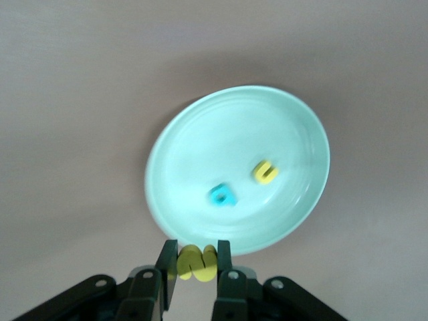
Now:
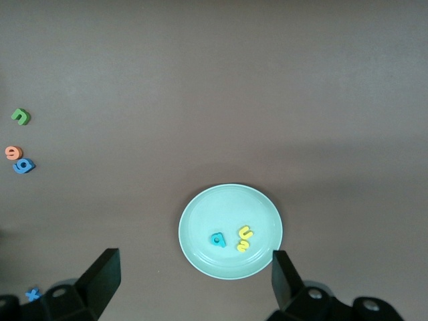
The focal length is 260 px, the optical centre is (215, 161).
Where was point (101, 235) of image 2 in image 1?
[16, 243]
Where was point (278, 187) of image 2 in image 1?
[310, 79]
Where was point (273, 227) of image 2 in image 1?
[312, 152]
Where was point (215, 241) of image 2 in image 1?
[219, 199]
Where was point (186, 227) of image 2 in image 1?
[163, 191]
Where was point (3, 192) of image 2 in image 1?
out of view
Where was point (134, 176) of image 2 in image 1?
[28, 122]
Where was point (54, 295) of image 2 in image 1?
on the gripper
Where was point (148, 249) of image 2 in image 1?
[109, 241]
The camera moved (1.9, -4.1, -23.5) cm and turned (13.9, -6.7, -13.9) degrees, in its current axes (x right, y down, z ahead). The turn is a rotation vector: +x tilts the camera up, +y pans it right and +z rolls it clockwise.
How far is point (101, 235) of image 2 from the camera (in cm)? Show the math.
Match in image 1: (16, 243)
Lens distortion: small
Without the rotation = (16, 243) rotated by (-13.9, 6.7, 13.9) degrees = (25, 259)
Shift in x = 25 - 101 = -76 px
Pixels from centre = 25 - 215 = -190 px
Depth = (focal length * move right - pixels from centre * move ahead) / shift = (260 * 1.9 - (-190) * (-23.5)) / (-76) = (494 - 4465) / (-76) = -3971 / (-76) = 52.2 cm
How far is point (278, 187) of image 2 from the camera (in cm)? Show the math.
Match in image 1: (310, 79)
Lens distortion: small
Without the rotation = (310, 79) rotated by (-13.9, 6.7, 13.9) degrees = (352, 171)
Shift in x = 352 - 278 = 74 px
Pixels from centre = 352 - 215 = 137 px
Depth = (focal length * move right - pixels from centre * move ahead) / shift = (260 * 1.9 - 137 * (-23.5)) / 74 = (494 - (-3219.5)) / 74 = 3713.5 / 74 = 50.2 cm
